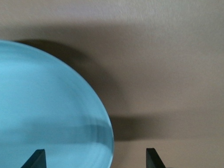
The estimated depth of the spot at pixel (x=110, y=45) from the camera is sixteen centimetres.
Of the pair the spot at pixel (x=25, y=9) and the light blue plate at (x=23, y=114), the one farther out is the light blue plate at (x=23, y=114).
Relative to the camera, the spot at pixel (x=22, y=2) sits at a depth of fifteen centimetres.
